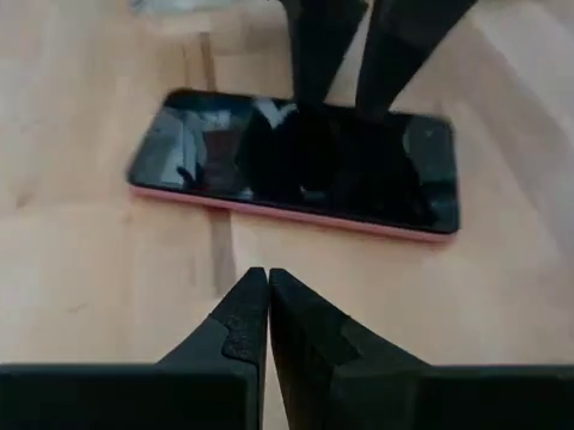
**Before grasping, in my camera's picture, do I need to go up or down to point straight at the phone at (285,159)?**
up

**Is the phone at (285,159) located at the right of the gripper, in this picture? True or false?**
true

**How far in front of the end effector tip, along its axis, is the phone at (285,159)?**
9.7 cm

